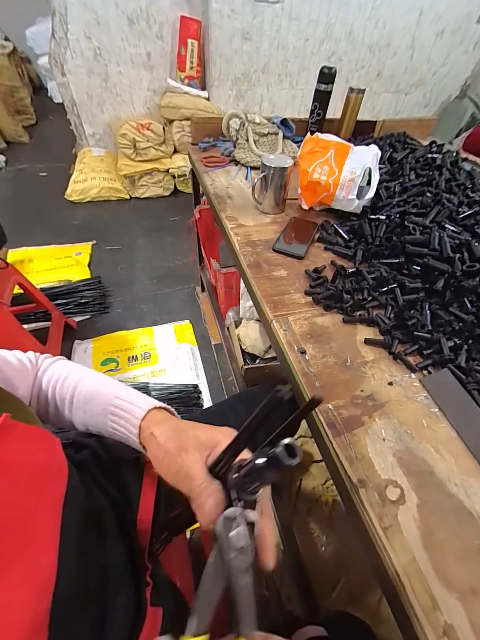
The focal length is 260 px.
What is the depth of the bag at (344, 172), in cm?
64.9
